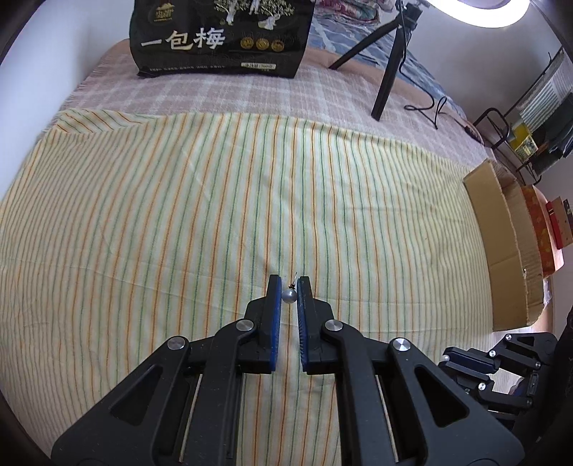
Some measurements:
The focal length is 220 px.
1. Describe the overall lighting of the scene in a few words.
Bright and fairly even
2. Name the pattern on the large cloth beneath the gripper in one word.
Striped
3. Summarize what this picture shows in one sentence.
A black robotic gripper holds a small shiny object above a fabric-covered surface, with a cardboard box, a dark bag and a tripod leg around the edges.
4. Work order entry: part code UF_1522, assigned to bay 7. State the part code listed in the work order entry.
The part code is UF_1522.
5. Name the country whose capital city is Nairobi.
Nairobi is the capital of Kenya.
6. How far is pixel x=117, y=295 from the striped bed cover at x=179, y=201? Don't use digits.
Eight centimetres.
